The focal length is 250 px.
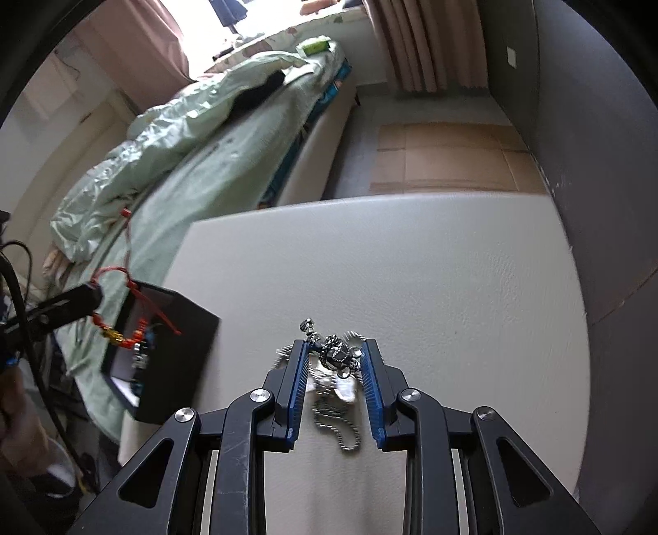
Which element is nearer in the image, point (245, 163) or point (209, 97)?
point (245, 163)

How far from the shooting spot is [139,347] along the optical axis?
0.194m

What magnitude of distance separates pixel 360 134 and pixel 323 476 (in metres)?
1.283

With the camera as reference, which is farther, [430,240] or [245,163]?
[245,163]

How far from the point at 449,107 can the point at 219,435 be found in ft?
4.913

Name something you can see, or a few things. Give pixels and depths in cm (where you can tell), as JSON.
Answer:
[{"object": "bracelet", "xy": [121, 339]}, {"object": "box", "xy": [181, 349], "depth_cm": 18.2}]

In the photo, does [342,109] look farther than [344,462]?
Yes

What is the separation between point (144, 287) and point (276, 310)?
158 mm

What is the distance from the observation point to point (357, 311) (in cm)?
17.9

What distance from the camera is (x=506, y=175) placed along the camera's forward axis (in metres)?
0.693

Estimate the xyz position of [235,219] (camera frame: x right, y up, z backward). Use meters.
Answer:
(-0.118, 0.077, -0.287)

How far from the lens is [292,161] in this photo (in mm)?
616

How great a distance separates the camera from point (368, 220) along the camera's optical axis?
214mm

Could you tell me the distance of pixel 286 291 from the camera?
21.0cm

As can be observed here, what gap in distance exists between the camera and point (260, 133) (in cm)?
47.4

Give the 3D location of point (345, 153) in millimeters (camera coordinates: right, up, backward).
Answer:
(60, 584, -1037)

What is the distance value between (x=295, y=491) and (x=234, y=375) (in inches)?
4.14

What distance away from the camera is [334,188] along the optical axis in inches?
37.04
